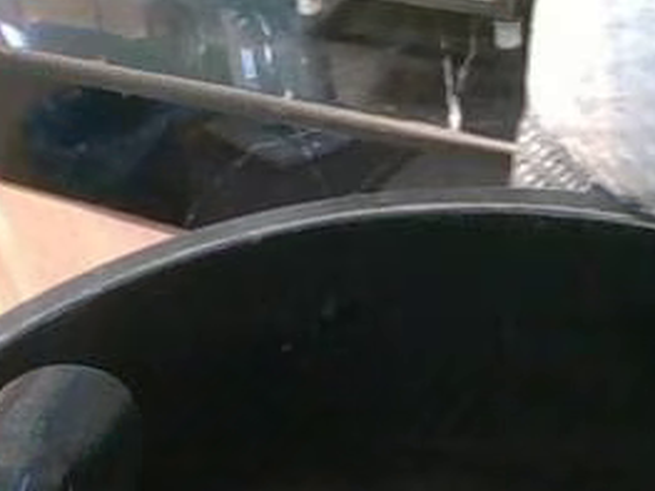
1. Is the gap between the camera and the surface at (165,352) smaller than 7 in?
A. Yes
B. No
B
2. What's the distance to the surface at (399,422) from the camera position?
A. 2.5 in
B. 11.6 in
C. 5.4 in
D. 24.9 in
B
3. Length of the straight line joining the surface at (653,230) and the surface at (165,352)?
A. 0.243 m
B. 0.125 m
B
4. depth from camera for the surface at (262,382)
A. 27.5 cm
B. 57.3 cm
A
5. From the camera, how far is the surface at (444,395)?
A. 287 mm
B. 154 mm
A
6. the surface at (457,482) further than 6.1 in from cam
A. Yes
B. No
A
